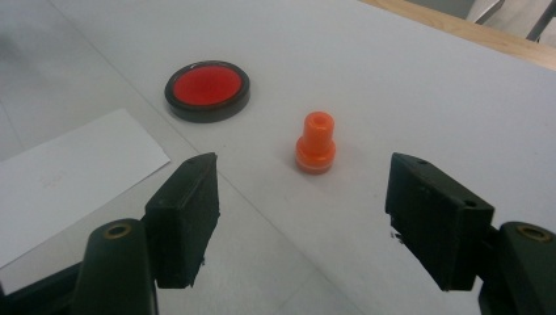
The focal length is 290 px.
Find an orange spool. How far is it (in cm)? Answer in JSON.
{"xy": [315, 147], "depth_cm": 17.5}
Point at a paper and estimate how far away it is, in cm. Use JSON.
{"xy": [64, 177], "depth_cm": 18.8}
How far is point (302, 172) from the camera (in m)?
0.190
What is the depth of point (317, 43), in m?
0.300
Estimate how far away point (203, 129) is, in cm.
21.7
